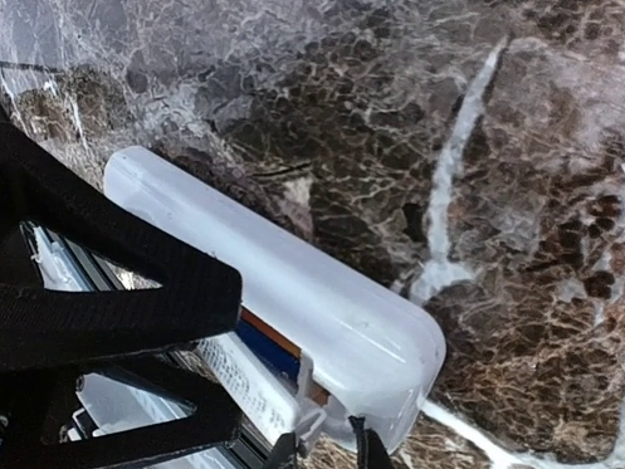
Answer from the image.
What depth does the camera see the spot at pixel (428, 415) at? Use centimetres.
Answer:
10.5
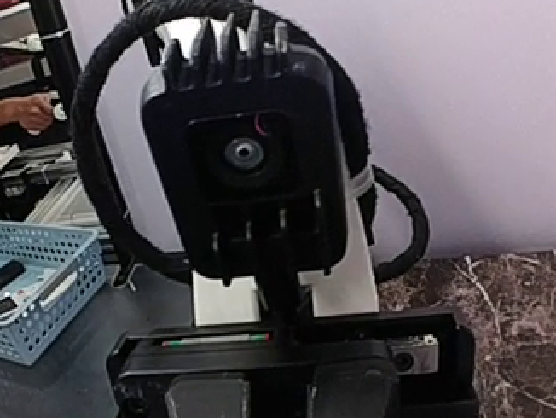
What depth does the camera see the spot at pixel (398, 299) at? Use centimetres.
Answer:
69.3
